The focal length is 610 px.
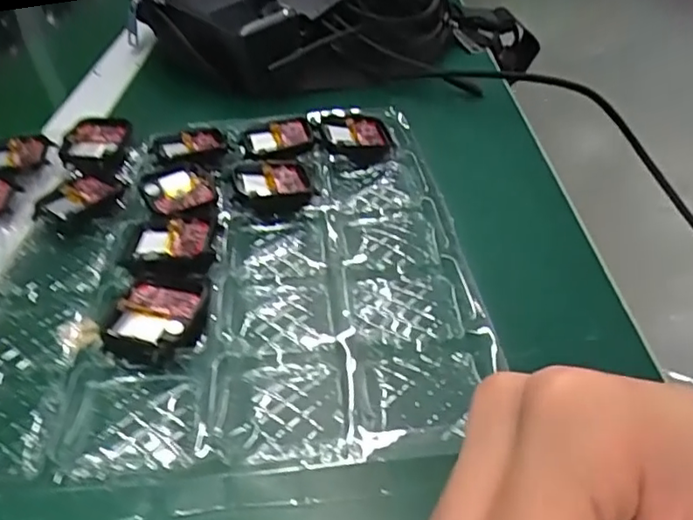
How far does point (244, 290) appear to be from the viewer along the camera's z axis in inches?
11.14

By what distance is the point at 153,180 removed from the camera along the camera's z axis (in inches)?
13.46

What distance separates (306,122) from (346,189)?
0.062 metres

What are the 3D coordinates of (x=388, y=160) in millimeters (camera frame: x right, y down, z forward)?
(25, -60, 365)

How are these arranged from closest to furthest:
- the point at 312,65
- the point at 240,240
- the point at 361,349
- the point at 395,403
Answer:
the point at 395,403 < the point at 361,349 < the point at 240,240 < the point at 312,65

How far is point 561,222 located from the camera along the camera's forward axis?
22.05 inches

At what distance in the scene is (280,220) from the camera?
326 millimetres

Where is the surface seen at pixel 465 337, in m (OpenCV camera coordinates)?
(0.049, 0.032, 0.255)

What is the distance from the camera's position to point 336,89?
46.4cm

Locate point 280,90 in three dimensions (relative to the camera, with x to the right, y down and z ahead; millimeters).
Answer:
(-50, -128, 453)

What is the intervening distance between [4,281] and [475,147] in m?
0.346

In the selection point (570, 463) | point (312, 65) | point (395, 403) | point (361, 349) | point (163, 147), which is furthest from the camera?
point (312, 65)

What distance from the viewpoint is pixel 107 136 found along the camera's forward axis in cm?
38.3

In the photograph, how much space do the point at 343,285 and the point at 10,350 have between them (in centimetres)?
14.6

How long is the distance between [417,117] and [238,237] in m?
0.210

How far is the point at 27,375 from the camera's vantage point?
0.243 metres

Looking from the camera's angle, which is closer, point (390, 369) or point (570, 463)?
point (570, 463)

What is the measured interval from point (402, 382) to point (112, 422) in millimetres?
111

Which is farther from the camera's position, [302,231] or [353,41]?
[353,41]

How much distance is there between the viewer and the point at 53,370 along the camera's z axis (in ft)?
0.809

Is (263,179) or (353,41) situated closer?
(263,179)

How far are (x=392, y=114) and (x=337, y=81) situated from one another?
87 mm

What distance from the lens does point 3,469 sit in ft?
0.687
